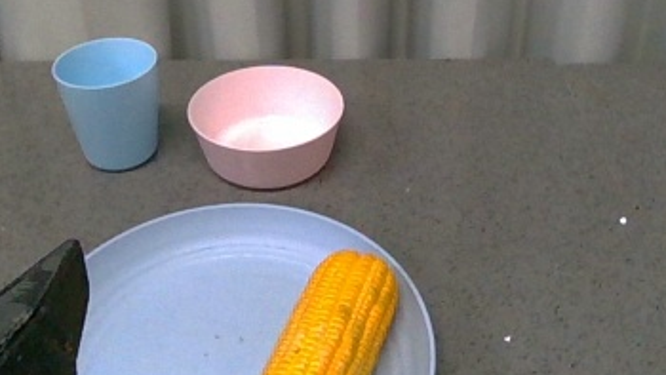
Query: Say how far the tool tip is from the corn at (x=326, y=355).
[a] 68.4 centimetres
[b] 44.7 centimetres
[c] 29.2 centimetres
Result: c
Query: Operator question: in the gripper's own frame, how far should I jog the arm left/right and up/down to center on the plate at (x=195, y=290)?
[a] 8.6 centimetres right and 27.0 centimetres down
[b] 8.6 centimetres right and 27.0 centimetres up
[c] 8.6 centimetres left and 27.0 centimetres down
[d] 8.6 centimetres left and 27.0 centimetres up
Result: c
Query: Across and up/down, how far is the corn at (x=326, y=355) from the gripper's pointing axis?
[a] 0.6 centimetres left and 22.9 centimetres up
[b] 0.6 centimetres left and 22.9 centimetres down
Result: b
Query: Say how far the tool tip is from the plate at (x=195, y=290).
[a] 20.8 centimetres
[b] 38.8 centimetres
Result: b
